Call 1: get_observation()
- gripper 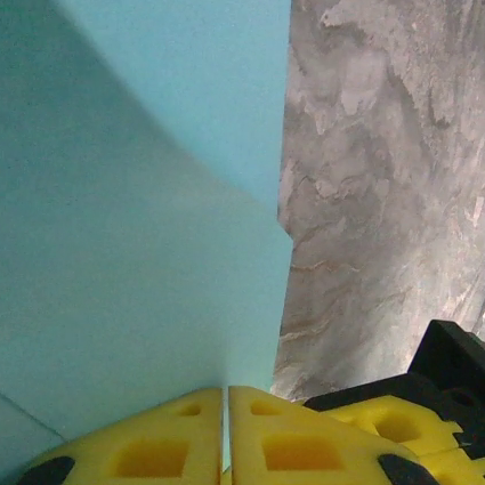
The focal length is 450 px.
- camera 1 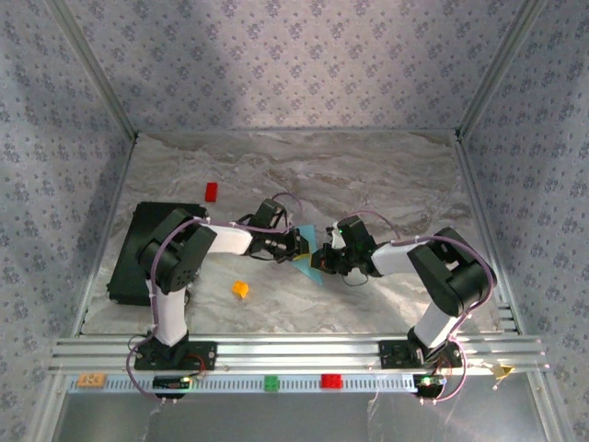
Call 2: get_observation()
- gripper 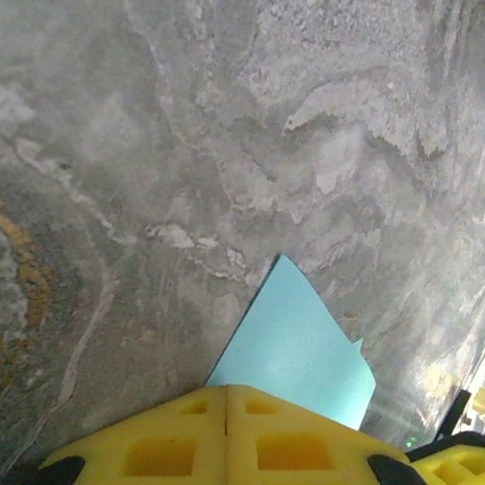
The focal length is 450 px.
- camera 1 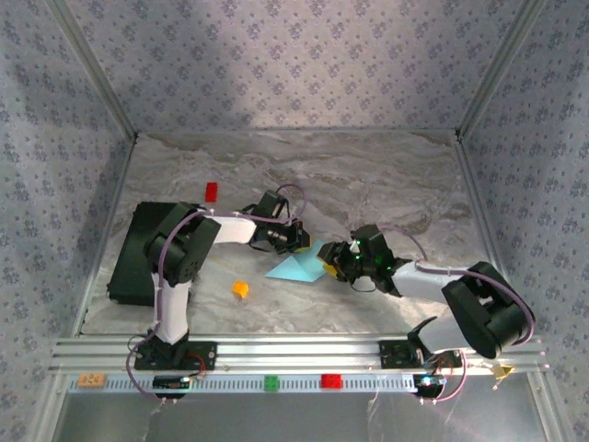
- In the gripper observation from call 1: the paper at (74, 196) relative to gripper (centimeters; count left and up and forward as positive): +1.9, +5.3, -1.6
